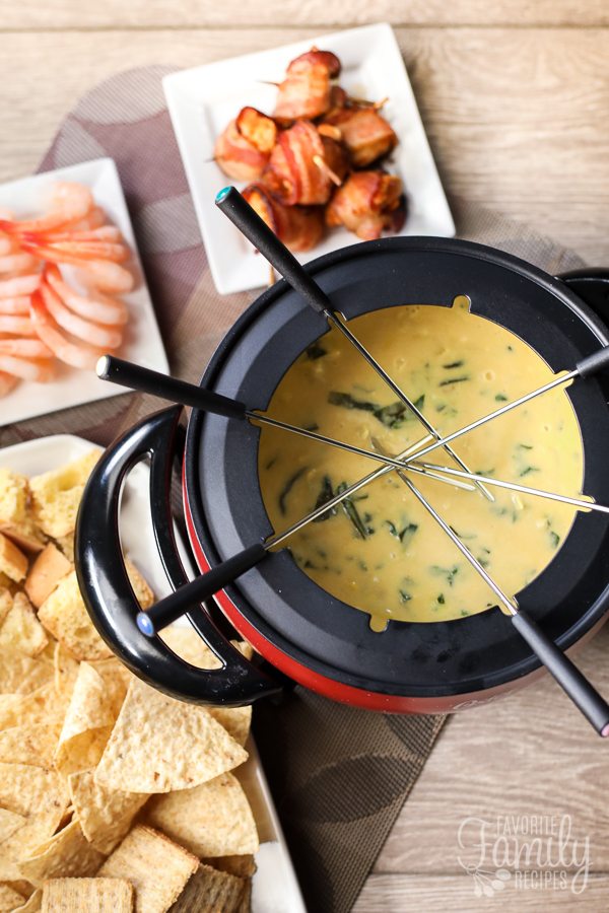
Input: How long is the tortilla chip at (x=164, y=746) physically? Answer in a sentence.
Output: At its longest, the tortilla chip at (x=164, y=746) measures roughly 2.7 inches.
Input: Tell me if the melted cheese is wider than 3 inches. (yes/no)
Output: Yes.
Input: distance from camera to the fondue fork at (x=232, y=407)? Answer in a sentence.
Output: The distance from the camera to the fondue fork at (x=232, y=407) is 23.9 inches.
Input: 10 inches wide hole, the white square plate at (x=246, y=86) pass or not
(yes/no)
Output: Yes.
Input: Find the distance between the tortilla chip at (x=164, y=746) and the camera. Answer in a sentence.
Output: From the lens, the tortilla chip at (x=164, y=746) is about 27.4 inches away.
